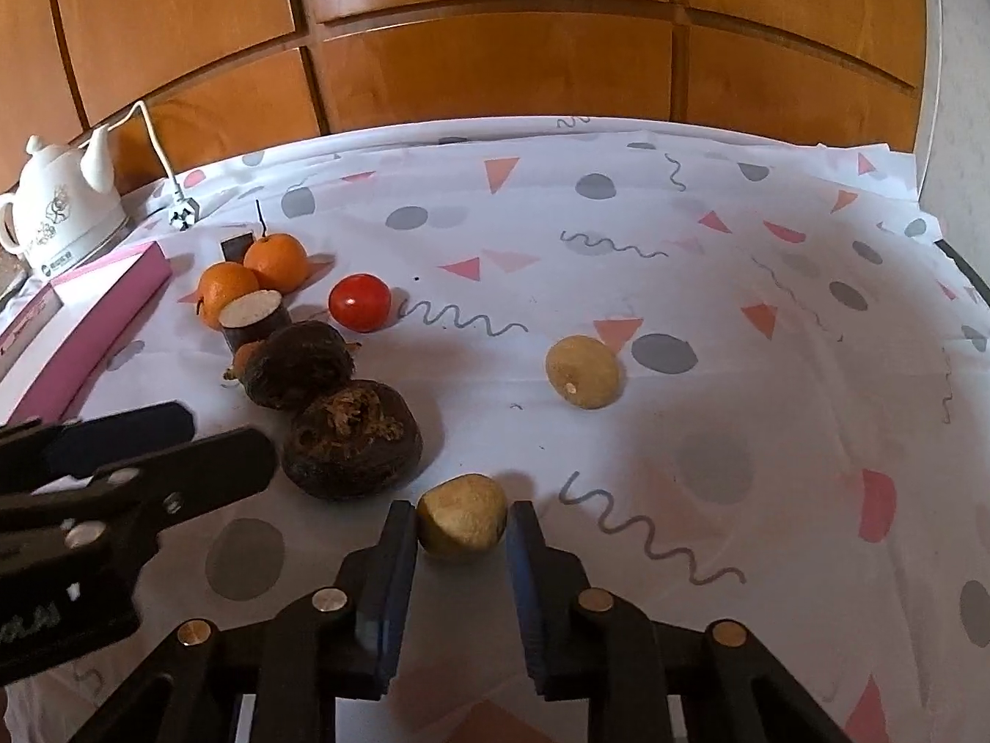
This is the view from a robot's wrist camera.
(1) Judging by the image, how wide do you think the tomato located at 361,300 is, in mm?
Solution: 31
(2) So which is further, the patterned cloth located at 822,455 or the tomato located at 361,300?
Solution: tomato
